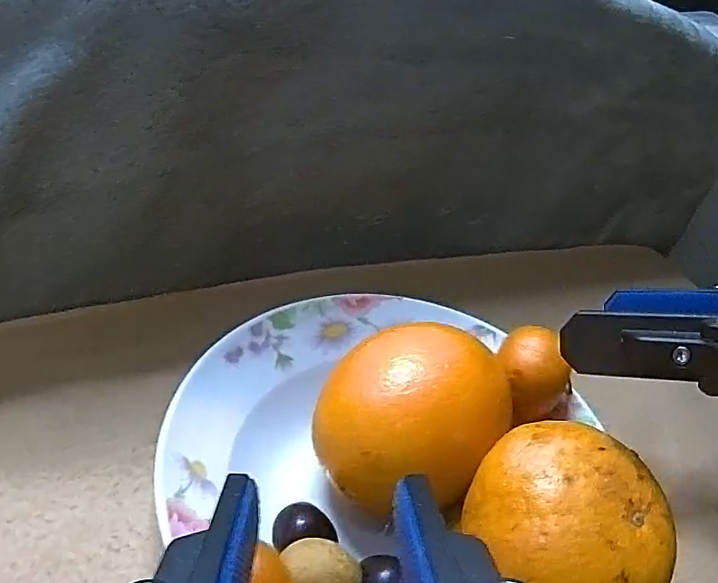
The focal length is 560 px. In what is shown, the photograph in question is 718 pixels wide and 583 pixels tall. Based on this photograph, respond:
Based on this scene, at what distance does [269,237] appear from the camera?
24.6 centimetres

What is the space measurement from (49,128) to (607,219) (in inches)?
13.28

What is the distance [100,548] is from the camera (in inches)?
6.35

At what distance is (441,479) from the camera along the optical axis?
16.5 centimetres

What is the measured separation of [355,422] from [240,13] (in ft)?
0.470

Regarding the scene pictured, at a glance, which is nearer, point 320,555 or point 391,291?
point 320,555

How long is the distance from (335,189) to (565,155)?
0.143 m

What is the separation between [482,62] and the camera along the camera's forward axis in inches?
9.31

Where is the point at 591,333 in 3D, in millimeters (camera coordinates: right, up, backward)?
(68, -11, -153)

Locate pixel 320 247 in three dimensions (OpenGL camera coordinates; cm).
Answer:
(-1.8, 2.1, -26.6)

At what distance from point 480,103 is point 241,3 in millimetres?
126

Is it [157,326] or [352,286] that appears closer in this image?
[157,326]

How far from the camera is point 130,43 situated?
0.529ft

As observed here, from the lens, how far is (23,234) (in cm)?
17.8

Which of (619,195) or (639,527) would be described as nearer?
(639,527)

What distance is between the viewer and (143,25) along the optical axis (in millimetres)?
159

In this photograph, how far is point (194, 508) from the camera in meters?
0.160
